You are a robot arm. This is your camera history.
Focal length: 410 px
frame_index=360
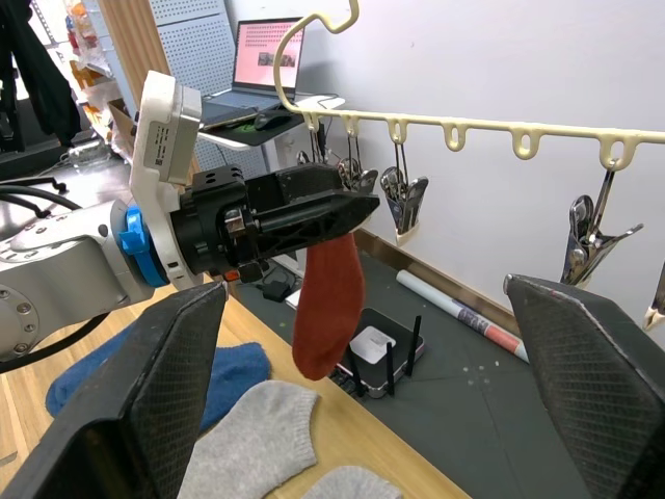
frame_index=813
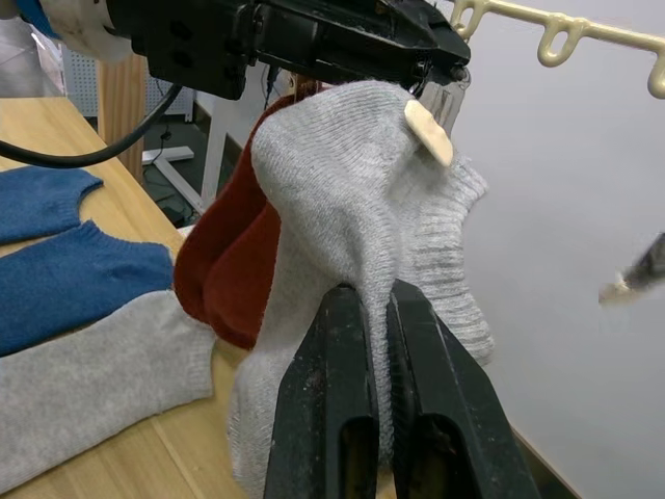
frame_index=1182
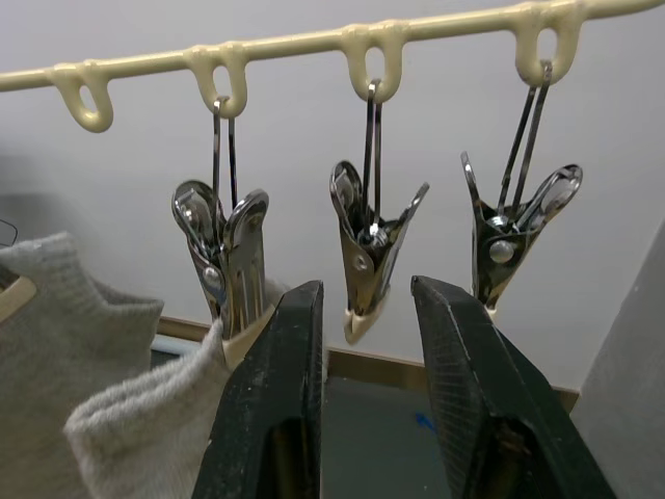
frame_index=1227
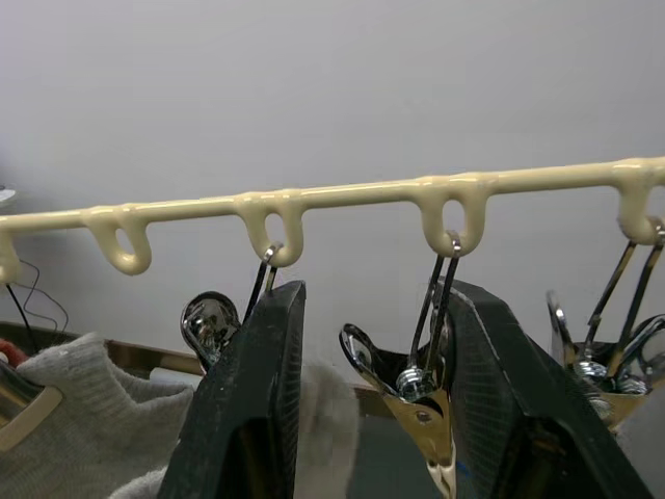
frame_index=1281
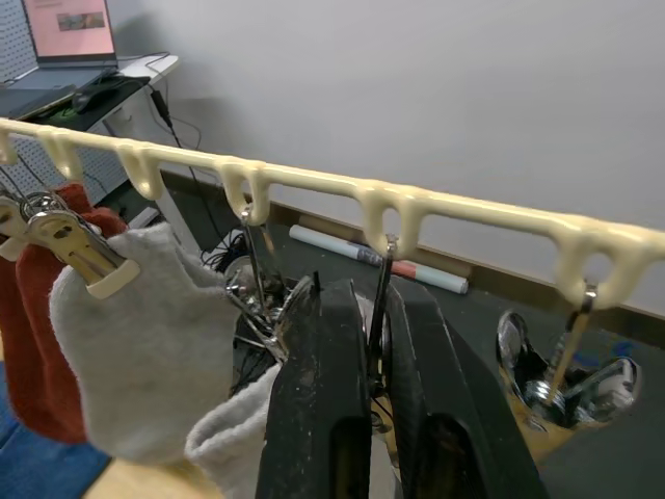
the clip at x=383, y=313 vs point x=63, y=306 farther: point x=63, y=306
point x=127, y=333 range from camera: 18.9 cm
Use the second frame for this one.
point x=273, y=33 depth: 12.4 cm
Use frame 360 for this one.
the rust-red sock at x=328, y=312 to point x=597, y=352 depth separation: 24.6 cm
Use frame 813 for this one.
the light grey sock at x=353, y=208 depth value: 9.4 cm
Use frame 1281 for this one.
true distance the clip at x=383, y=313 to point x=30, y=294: 18.8 cm
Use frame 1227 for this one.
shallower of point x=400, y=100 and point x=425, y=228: point x=425, y=228
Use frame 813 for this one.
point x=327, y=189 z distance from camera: 9.6 cm
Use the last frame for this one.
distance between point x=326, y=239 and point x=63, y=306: 114.7 cm
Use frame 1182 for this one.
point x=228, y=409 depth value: 6.4 cm
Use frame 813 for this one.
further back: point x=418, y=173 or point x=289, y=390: point x=418, y=173
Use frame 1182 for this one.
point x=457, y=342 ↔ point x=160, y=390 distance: 9.1 cm
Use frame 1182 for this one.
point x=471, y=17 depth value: 12.9 cm
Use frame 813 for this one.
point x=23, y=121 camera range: 43.9 cm
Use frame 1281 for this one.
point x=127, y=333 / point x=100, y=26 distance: 115.5 cm
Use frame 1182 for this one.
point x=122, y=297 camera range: 18.9 cm
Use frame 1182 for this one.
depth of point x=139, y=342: 19.2 cm
